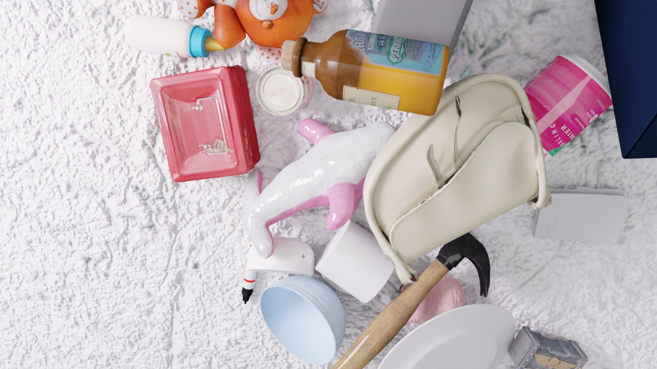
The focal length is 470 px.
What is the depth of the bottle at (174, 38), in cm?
67.3
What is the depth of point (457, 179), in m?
0.467
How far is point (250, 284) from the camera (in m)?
0.775
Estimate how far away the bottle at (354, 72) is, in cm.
45.6
